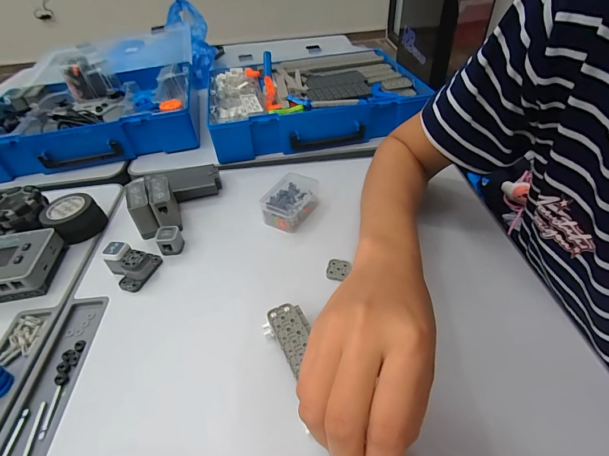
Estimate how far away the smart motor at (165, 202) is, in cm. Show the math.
Edges: (158, 176), (182, 230)
Real size ≈ 7.5 cm
Size in the image = √((182 − 158)² + (230 − 176)²) = 59 px
Focal length ≈ 330 px
Distance from the camera = focal length × real size ÷ size in the image = 330 × 7.5 ÷ 59 = 41.9 cm
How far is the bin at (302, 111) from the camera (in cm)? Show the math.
Edges: (207, 122), (432, 89)
Real size ≈ 42.8 cm
Size in the image = √((432 − 207)² + (122 − 89)²) = 227 px
Distance from the camera = focal length × real size ÷ size in the image = 330 × 42.8 ÷ 227 = 62.2 cm
